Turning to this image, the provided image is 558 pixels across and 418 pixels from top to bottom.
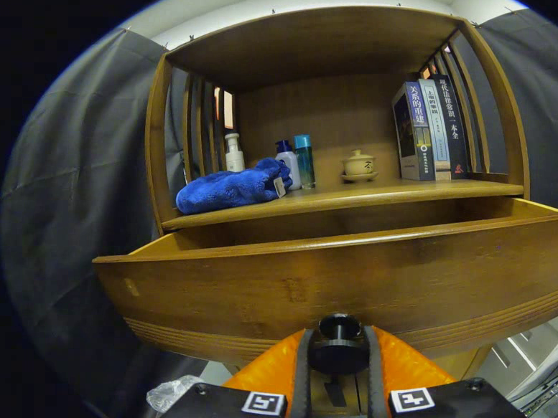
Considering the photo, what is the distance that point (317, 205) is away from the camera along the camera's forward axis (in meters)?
0.286

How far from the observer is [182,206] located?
15.58 inches

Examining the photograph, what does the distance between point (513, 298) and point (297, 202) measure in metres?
0.268

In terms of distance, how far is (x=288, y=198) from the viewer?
15.01 inches

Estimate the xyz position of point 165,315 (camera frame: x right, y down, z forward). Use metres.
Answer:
(-0.114, 0.105, 0.180)

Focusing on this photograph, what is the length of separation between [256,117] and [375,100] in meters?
0.345

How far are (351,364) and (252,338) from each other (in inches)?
3.44

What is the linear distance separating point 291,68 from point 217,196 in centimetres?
45.5

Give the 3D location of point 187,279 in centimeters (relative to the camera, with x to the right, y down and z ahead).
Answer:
(-7.1, 5.6, 15.9)

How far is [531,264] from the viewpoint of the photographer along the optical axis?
0.293ft

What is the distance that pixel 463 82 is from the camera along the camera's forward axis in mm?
280

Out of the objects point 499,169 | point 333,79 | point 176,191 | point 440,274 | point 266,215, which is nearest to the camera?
point 440,274

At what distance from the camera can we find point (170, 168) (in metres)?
1.090

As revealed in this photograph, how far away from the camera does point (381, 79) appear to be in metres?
0.543

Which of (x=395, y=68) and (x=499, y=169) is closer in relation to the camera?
(x=395, y=68)

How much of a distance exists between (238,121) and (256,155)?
0.458 feet

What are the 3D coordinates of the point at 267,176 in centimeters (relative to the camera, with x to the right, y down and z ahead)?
(-1.9, -5.7, 36.2)

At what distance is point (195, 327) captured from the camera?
0.171 meters

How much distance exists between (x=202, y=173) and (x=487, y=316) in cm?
53.3

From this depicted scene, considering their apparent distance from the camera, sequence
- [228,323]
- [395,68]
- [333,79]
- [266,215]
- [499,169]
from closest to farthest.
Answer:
[228,323] < [266,215] < [395,68] < [333,79] < [499,169]

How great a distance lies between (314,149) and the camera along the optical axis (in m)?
0.634

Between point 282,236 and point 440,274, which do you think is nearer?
point 440,274

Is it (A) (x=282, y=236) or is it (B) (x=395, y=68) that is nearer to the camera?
(A) (x=282, y=236)
